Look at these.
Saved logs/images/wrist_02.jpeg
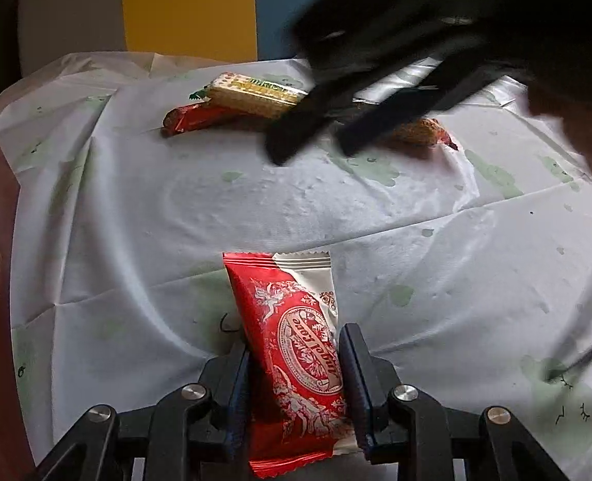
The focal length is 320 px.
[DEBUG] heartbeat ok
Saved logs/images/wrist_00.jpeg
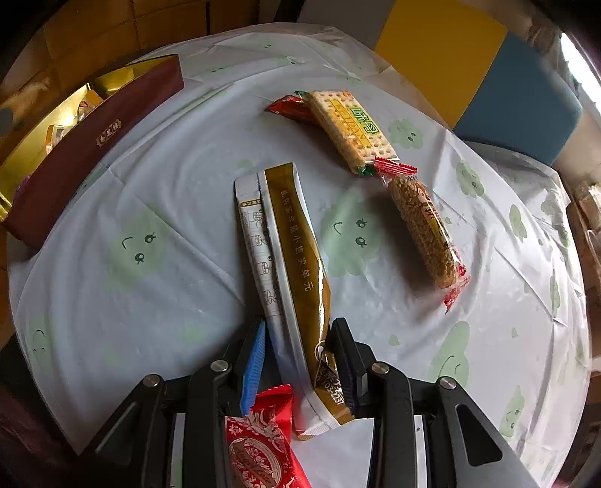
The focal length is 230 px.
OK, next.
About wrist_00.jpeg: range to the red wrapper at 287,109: 18.9 cm
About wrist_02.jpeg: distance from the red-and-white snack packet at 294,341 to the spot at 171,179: 14.4 cm
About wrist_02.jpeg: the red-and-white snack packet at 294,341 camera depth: 10.2 cm
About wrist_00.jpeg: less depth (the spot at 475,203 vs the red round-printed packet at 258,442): the red round-printed packet at 258,442
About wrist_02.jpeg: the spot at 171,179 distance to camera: 19.6 cm
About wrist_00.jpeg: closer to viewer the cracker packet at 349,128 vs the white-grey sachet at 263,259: the white-grey sachet
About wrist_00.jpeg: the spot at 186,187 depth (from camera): 14.9 cm
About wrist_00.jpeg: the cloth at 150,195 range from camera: 14.2 cm
